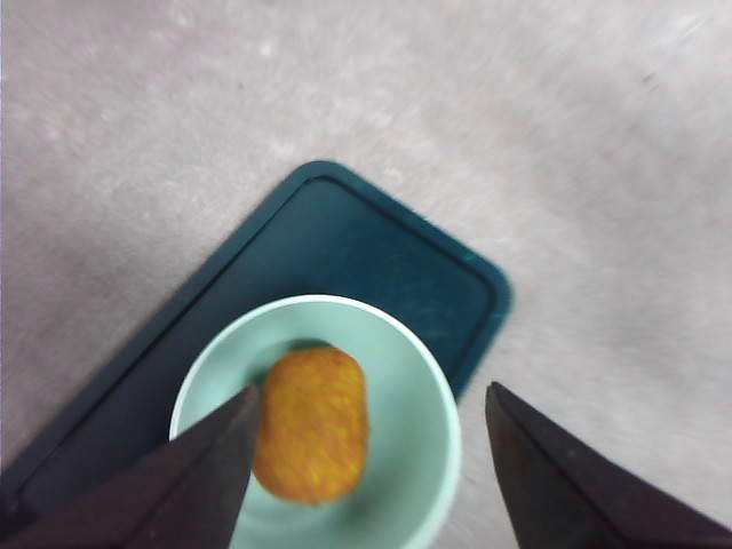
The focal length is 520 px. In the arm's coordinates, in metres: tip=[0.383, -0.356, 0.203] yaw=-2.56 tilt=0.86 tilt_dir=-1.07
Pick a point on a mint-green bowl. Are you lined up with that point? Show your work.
Mint-green bowl: at (434, 379)
Where the gripper would land if lowered vertically: (354, 475)
Error right in the picture: about 0.036 m
Error up in the picture: about 0.040 m
Picture right, in the arm's axes = (cos(yaw), sin(yaw)) = (cos(-2.56), sin(-2.56)) = (-0.836, -0.549)
Picture up, in the arm's axes = (-sin(yaw), cos(yaw)) = (0.549, -0.836)
Move = error right * picture right + error up * picture up = 0.036 * (-0.836, -0.549) + 0.040 * (0.549, -0.836) = (-0.008, -0.053) m
Target = tip + move = (0.383, -0.356) + (-0.008, -0.053) = (0.375, -0.409) m
Distance to move = sqrt((-0.008)^2 + (-0.053)^2) = 0.054 m
Lined up (within 0.02 m)? 0.054 >= 0.02, so no
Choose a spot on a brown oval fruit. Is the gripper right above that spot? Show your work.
Brown oval fruit: at (311, 424)
Where the gripper would land if lowered vertically: (354, 475)
Error right in the picture: about -0.020 m
Error up in the picture: about 0.019 m
Picture right, in the arm's axes = (cos(yaw), sin(yaw)) = (cos(-2.56), sin(-2.56)) = (-0.836, -0.549)
Picture up, in the arm's axes = (-sin(yaw), cos(yaw)) = (0.549, -0.836)
Move = error right * picture right + error up * picture up = -0.020 * (-0.836, -0.549) + 0.019 * (0.549, -0.836) = (0.027, -0.005) m
Target = tip + move = (0.383, -0.356) + (0.027, -0.005) = (0.410, -0.361) m
Distance to move = sqrt(0.027^2 + (-0.005)^2) = 0.027 m
Lined up (within 0.02 m)? 0.027 >= 0.02, so no
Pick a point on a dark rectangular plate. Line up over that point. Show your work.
Dark rectangular plate: at (344, 240)
Where the gripper would land if lowered vertically: (354, 475)
Error right in the picture: about -0.006 m
Error up in the picture: about 0.140 m
Picture right, in the arm's axes = (cos(yaw), sin(yaw)) = (cos(-2.56), sin(-2.56)) = (-0.836, -0.549)
Picture up, in the arm's axes = (-sin(yaw), cos(yaw)) = (0.549, -0.836)
Move = error right * picture right + error up * picture up = -0.006 * (-0.836, -0.549) + 0.140 * (0.549, -0.836) = (0.082, -0.114) m
Target = tip + move = (0.383, -0.356) + (0.082, -0.114) = (0.465, -0.470) m
Distance to move = sqrt(0.082^2 + (-0.114)^2) = 0.140 m
Lined up to begin with (within 0.02 m)? 0.140 >= 0.02, so no
